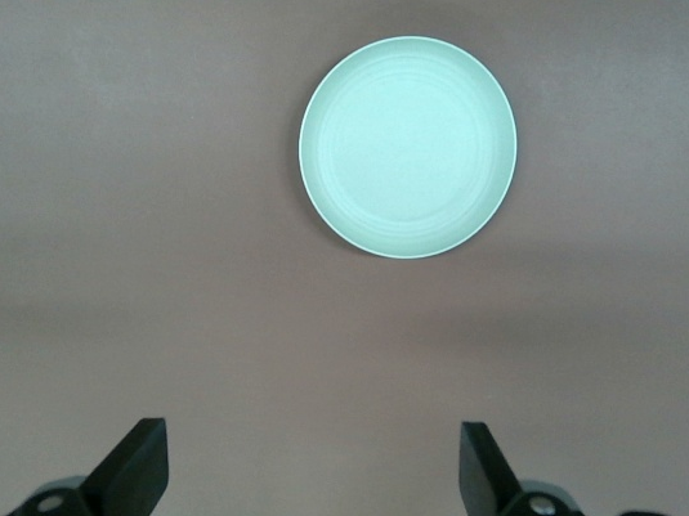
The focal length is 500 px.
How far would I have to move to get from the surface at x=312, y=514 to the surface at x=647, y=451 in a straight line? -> 16.8 inches
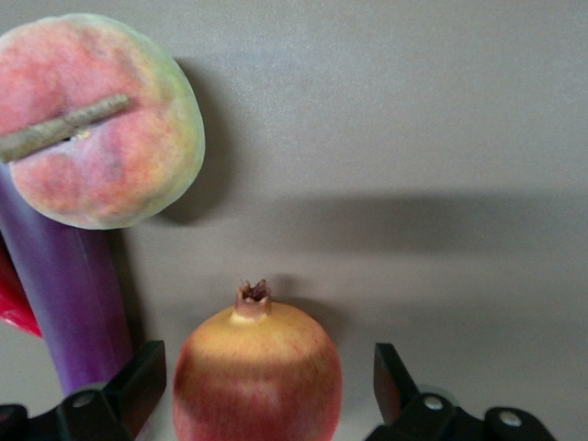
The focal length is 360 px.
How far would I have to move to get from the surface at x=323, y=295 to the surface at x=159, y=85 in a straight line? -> 4.9 inches
